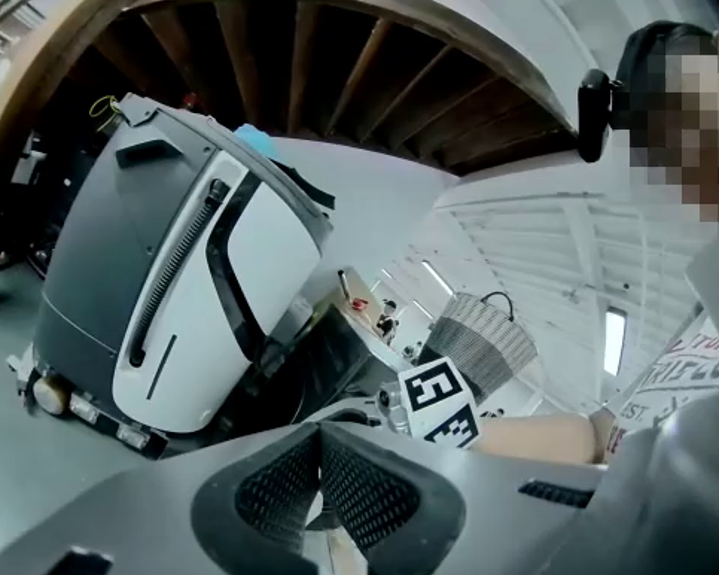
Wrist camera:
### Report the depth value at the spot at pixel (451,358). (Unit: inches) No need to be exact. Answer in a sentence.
In this image, the depth of the spot at pixel (451,358) is roughly 33 inches.

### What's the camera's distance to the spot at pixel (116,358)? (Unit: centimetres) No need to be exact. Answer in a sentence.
The z-distance from the camera to the spot at pixel (116,358) is 34 centimetres.

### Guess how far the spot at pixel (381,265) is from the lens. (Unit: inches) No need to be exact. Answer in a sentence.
In this image, the depth of the spot at pixel (381,265) is roughly 83 inches.

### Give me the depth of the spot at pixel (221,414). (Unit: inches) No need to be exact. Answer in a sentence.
The spot at pixel (221,414) sits 35 inches from the camera.

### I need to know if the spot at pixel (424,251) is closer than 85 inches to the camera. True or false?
False

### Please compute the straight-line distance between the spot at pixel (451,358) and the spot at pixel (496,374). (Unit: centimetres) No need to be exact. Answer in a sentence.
As the crow flies, the spot at pixel (451,358) to the spot at pixel (496,374) is 19 centimetres.

